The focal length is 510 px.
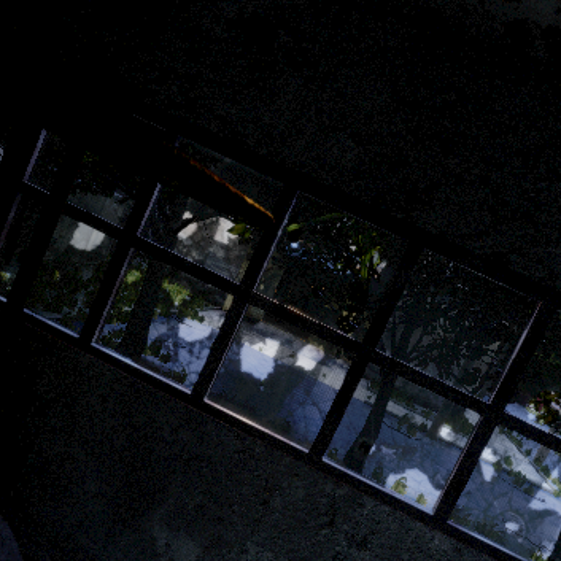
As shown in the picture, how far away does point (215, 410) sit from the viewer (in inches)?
197

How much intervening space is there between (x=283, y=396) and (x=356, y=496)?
1248cm

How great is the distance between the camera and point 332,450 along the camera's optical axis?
45.1 feet

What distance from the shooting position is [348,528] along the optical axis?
183 inches

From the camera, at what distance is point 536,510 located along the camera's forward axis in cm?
1620

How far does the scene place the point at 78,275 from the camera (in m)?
20.7

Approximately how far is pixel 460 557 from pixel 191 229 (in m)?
26.2

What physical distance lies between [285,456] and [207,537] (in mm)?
1161

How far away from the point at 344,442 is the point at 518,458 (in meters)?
13.9

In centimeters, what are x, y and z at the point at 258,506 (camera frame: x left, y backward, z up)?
(20, -485, -222)

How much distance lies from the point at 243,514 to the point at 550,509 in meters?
17.2

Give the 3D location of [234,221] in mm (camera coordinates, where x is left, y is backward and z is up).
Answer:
(814, -10019, 1090)

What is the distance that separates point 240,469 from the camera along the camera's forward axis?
4.90m

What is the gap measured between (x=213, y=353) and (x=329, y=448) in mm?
9831

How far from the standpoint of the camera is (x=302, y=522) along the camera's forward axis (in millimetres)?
4751

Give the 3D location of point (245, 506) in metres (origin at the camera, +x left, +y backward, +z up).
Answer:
(0.32, -4.88, -2.23)

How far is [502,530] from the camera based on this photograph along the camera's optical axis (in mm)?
13091

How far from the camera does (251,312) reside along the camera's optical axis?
27.6m
